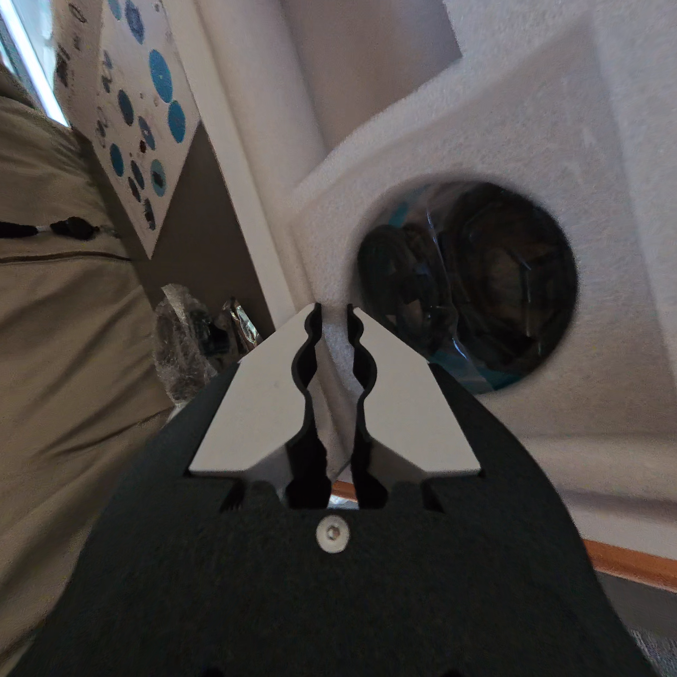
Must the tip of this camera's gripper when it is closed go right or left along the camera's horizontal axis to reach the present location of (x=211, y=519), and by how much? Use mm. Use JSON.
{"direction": "left", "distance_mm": 22}

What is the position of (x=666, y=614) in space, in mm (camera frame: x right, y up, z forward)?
(169, -142, 146)

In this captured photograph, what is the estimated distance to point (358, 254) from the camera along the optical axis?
0.149 m

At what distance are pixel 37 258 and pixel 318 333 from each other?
1.610 ft

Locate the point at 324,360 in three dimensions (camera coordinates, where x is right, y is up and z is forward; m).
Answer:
(-0.007, -0.012, 0.152)

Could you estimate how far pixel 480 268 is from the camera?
0.118 metres

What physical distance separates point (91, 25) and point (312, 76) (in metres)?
0.374

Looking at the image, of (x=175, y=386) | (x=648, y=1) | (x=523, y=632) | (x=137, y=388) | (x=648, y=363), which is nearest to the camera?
(x=523, y=632)

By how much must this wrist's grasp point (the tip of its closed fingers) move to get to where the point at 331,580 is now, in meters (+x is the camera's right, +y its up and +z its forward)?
(0.000, -0.053, -0.108)

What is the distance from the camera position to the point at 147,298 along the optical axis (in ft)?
1.542

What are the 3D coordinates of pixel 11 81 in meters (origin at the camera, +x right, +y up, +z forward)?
(-0.487, 0.383, 0.423)

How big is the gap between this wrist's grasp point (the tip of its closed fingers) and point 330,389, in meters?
0.043

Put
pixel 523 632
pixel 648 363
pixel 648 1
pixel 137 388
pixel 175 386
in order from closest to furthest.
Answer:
pixel 523 632 < pixel 648 1 < pixel 648 363 < pixel 175 386 < pixel 137 388

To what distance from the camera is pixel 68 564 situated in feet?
1.139

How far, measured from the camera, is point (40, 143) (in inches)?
16.72

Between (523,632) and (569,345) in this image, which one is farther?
(569,345)

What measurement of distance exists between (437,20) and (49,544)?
1.891ft

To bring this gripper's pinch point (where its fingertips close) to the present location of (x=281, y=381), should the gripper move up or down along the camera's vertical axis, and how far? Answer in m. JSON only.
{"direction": "down", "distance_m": 0.028}

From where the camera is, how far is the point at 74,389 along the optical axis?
1.226 ft

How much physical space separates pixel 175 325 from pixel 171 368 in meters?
0.051

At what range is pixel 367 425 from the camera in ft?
0.242

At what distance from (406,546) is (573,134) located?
0.111 metres

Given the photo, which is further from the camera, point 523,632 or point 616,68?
point 616,68

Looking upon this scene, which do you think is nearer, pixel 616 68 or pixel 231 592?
pixel 231 592

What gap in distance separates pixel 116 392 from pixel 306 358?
17.02 inches

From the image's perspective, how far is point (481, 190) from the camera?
0.108 meters

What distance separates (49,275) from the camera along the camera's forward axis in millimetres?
389
